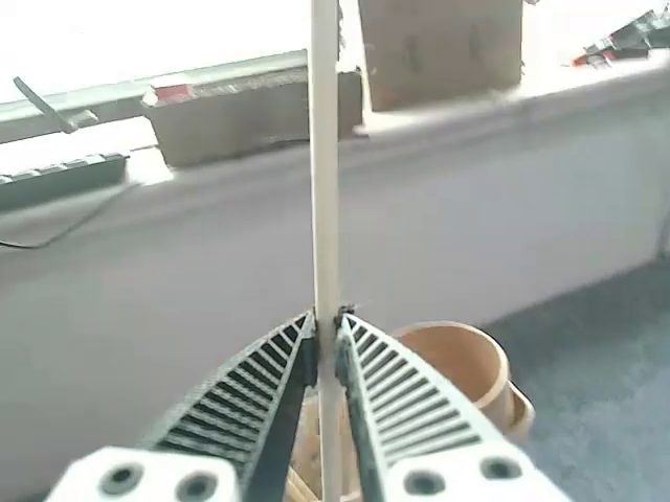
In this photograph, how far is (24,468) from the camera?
449 millimetres

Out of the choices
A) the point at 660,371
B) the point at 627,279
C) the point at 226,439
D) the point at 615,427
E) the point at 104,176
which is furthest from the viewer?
the point at 627,279

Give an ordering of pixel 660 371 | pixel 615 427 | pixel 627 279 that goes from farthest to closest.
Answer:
pixel 627 279 > pixel 660 371 > pixel 615 427

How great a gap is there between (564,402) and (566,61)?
415mm

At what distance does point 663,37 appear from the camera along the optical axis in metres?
0.58

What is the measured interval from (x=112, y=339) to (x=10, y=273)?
101mm

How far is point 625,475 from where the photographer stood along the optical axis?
381mm

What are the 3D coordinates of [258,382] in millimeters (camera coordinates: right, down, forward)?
(-17, 29, 102)

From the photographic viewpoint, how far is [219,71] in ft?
2.41

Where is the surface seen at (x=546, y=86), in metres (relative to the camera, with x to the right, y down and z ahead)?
(0.227, -0.176, 0.510)

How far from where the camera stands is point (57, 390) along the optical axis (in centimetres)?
44.0

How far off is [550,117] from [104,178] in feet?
1.51

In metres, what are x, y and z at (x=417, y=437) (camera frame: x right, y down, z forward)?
(0.015, 0.034, 0.086)

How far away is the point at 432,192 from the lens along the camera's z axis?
0.51 m

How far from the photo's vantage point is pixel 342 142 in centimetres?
43.3

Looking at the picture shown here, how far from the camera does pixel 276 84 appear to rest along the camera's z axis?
0.40 m

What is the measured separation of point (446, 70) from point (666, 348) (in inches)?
15.04

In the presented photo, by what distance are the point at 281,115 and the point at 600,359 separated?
0.42 meters

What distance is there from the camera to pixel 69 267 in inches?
16.08

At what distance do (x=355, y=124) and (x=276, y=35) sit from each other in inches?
16.26

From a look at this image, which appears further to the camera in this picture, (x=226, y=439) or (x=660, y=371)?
(x=660, y=371)

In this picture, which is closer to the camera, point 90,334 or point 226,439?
point 226,439
